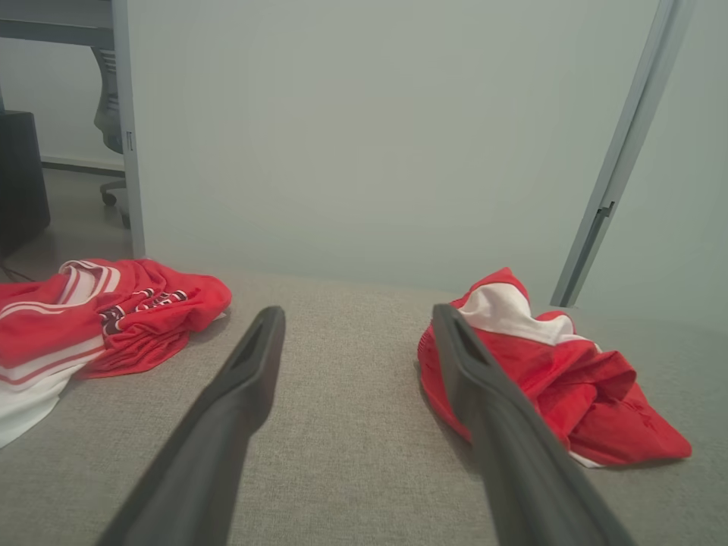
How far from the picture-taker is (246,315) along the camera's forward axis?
401mm

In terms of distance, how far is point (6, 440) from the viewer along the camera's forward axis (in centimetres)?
22.5

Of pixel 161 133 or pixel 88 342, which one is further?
pixel 161 133

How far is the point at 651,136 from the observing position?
0.75 m

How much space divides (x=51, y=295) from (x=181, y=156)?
0.50m

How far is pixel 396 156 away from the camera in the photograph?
757mm

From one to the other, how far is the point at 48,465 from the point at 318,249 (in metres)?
0.64

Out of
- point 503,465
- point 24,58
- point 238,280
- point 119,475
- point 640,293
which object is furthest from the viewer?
point 24,58

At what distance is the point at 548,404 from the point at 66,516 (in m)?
0.30

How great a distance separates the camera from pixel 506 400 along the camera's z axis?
7.2cm

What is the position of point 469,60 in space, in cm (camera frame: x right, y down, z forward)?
(19.4, -39.2, 69.5)

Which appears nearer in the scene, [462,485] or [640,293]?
[462,485]

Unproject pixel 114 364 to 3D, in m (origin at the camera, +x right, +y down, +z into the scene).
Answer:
(-0.199, 0.073, 0.291)

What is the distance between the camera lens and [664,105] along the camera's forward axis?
0.73 meters

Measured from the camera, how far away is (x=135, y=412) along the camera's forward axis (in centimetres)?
26.0

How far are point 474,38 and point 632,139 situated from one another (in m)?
0.39

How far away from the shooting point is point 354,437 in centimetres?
26.5

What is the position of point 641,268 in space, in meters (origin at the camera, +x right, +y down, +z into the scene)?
(0.656, -0.012, 0.866)

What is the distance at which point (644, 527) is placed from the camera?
23.2 centimetres

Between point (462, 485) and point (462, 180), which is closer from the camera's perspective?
point (462, 485)

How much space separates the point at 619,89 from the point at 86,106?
9.774ft

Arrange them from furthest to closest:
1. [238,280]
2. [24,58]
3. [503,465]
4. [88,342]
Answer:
[24,58] > [238,280] > [88,342] > [503,465]

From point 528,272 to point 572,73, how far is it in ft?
1.34
